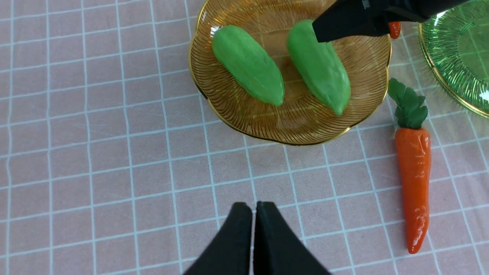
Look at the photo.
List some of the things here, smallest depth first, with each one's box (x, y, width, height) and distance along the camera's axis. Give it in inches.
1. orange carrot: [388, 78, 43, 176]; 15.6 in
2. green cucumber: [212, 25, 73, 81]; 15.8 in
3. amber glass bowl: [189, 0, 202, 145]; 17.0 in
4. green glass bowl: [419, 0, 70, 118]; 18.4 in

